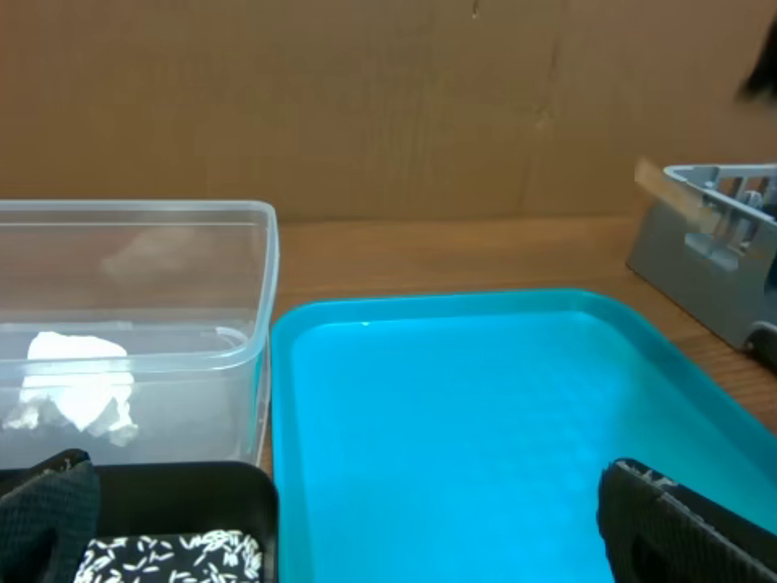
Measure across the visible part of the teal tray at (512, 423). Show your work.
Real size: about 31.4 cm
Edges: (274, 436), (774, 436)
Apparent size = 774 - 274 = 500 px
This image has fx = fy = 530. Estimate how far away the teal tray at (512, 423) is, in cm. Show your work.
Distance from the camera = focal length * real size / apparent size = 530 * 31.4 / 500 = 33.3 cm
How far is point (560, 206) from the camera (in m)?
0.648
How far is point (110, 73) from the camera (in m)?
0.510
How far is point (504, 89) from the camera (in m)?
0.565
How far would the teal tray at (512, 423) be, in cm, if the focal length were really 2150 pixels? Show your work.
Distance from the camera = focal length * real size / apparent size = 2150 * 31.4 / 500 = 135.0 cm
